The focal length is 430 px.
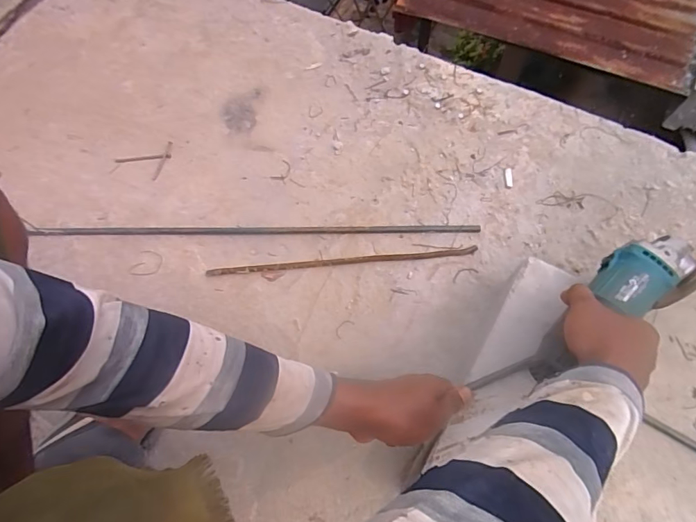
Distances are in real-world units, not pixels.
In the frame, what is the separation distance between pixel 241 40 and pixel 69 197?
1.484 feet

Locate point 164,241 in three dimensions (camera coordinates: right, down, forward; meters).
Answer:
(-0.300, -0.032, 0.708)

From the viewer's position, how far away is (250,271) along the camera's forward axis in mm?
678

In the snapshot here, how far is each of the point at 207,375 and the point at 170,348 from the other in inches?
1.47

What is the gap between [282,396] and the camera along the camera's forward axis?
0.380 metres

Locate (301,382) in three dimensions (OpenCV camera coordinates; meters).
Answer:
(-0.042, 0.111, 0.391)

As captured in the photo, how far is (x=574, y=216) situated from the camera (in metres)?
0.692

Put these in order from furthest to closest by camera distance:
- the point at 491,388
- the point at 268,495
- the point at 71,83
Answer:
the point at 71,83 > the point at 268,495 > the point at 491,388

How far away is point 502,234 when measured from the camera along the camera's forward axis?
68.6cm

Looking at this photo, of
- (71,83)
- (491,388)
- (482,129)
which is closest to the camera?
(491,388)

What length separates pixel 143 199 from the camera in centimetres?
73.9

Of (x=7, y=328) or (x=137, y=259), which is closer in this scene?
(x=7, y=328)

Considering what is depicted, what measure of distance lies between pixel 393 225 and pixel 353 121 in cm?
22.6

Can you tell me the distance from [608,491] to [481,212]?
420mm

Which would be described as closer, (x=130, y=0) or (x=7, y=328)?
(x=7, y=328)

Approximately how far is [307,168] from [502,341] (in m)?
0.437

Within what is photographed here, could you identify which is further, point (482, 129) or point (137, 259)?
point (482, 129)

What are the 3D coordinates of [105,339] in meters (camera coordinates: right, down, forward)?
(-0.177, 0.057, 0.317)

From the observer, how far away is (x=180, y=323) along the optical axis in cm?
36.4

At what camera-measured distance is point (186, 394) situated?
34.1 centimetres

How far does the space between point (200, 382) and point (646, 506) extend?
56.2cm

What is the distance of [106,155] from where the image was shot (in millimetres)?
781

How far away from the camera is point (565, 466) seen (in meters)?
0.283
